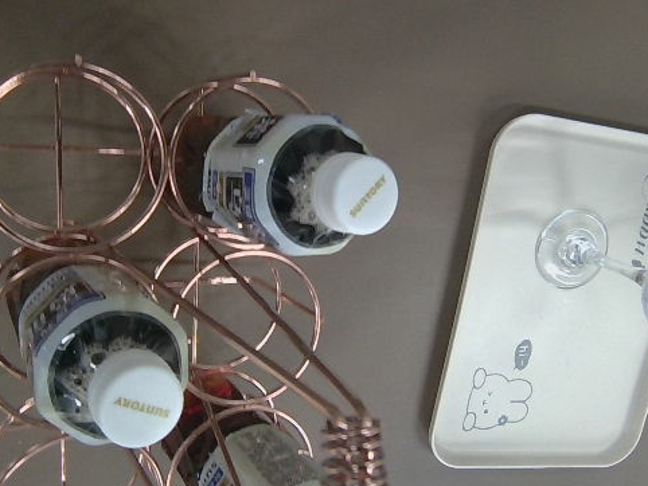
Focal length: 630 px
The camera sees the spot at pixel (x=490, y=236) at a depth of 51.5 centimetres.
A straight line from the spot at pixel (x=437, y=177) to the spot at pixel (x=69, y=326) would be 31.2 centimetres long.
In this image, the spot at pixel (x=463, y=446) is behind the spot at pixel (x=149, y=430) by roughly 31.6 centimetres.
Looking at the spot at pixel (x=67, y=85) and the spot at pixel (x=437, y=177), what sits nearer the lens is the spot at pixel (x=67, y=85).
